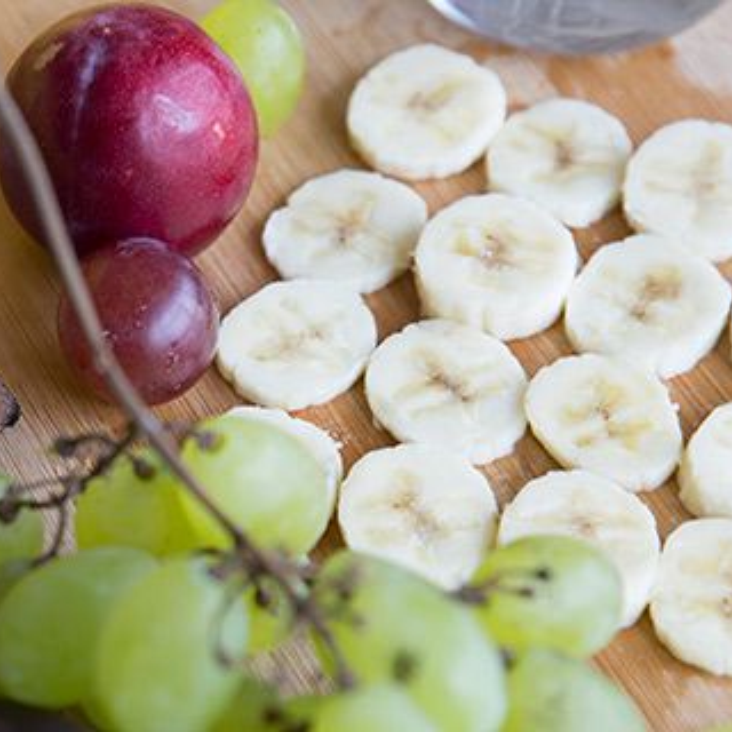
Tell me how long the green grape located at (58, 623) is, end to end.
Answer:
About 24 mm.
